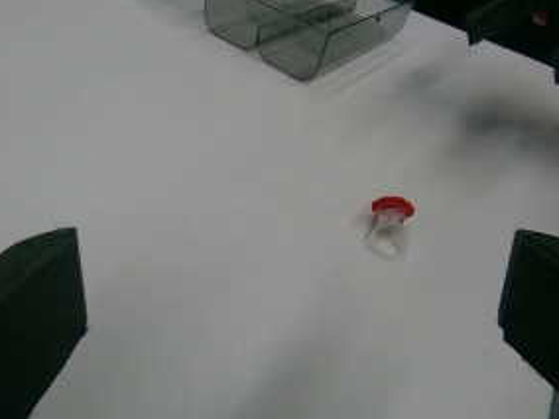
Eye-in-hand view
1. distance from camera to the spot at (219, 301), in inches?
Its depth is about 7.6 inches.
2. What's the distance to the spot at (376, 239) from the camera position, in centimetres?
Maybe 24.6 centimetres.
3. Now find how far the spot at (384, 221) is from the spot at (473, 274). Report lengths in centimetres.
approx 5.7 centimetres
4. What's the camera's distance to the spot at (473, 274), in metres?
I'd estimate 0.244 metres.
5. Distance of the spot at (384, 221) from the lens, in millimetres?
About 244 millimetres from the camera.
